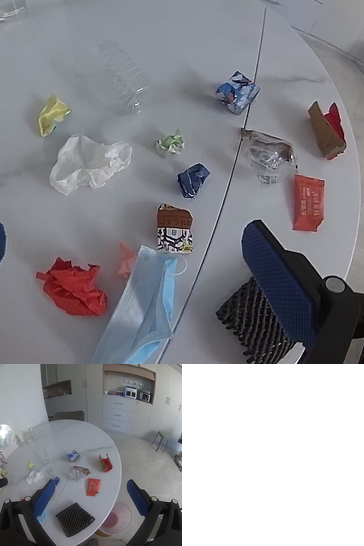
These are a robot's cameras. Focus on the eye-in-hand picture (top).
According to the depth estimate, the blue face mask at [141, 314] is 301 millimetres from the camera.
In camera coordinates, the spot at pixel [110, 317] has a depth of 301 millimetres.
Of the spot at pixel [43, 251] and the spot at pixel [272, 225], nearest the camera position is the spot at pixel [43, 251].
